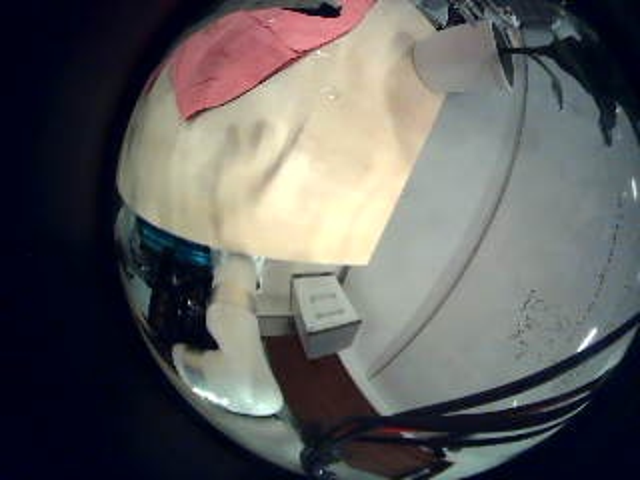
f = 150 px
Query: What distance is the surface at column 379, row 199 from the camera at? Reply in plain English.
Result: The surface at column 379, row 199 sits 0.377m from the camera.
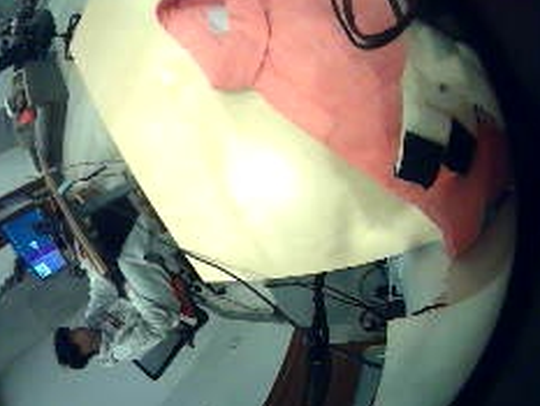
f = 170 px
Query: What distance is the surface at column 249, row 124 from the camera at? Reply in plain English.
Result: The surface at column 249, row 124 sits 0.201m from the camera.
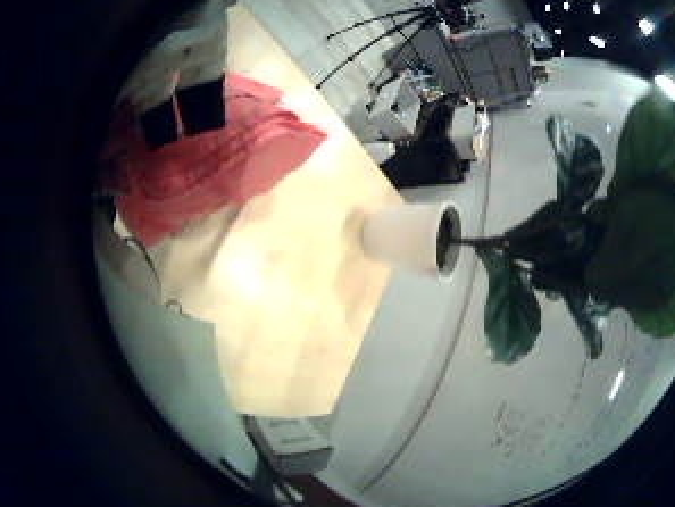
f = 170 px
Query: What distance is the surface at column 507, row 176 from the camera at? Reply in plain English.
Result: The surface at column 507, row 176 sits 0.645m from the camera.
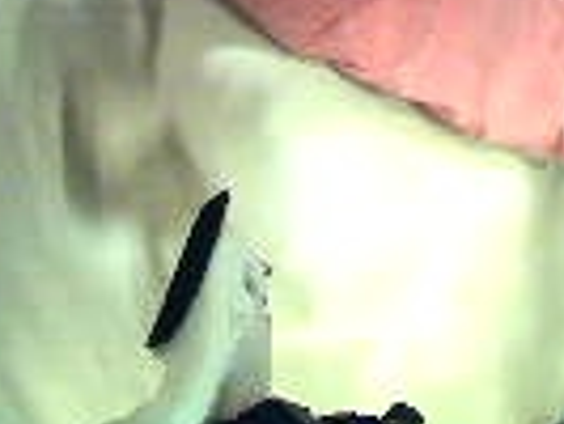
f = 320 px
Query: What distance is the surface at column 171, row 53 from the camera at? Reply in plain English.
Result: The surface at column 171, row 53 sits 0.127m from the camera.
